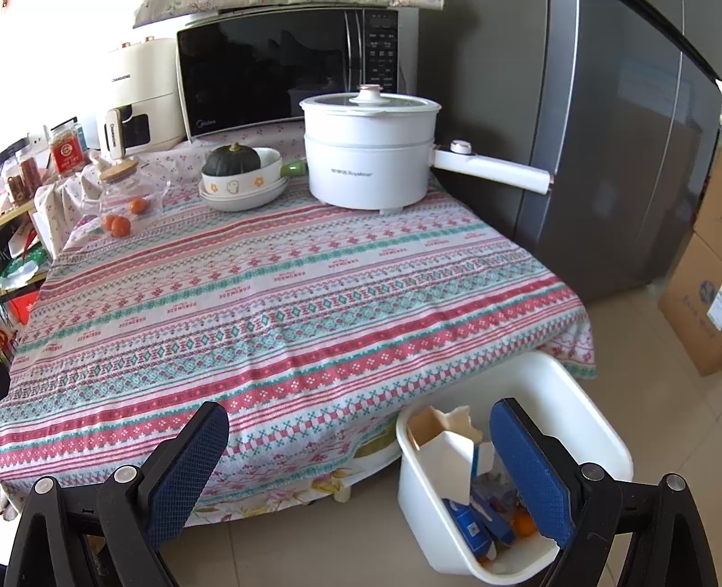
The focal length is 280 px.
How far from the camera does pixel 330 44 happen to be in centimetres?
48.2

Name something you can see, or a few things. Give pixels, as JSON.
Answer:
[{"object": "tablecloth", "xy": [289, 289]}, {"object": "electric pot", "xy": [368, 158]}, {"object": "bin", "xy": [582, 411]}]

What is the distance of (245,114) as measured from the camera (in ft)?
1.763

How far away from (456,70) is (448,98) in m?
0.083

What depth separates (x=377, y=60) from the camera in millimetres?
522

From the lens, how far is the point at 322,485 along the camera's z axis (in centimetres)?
31.5

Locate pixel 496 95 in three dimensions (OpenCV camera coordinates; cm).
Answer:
(27.8, -40.7, 44.8)

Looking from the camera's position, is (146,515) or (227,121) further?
(227,121)

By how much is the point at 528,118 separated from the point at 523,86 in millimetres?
63

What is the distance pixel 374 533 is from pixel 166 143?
3.155 feet

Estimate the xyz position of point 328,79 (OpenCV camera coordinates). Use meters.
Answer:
(-0.064, -0.499, 0.542)

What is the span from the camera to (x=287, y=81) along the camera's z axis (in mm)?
520

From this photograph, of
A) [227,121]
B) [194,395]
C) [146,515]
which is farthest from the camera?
[227,121]

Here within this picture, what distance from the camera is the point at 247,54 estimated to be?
44.3cm

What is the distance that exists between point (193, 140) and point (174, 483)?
2.305 feet

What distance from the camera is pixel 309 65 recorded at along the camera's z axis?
507 mm

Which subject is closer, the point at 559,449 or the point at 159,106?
the point at 559,449

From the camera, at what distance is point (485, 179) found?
1.858 ft
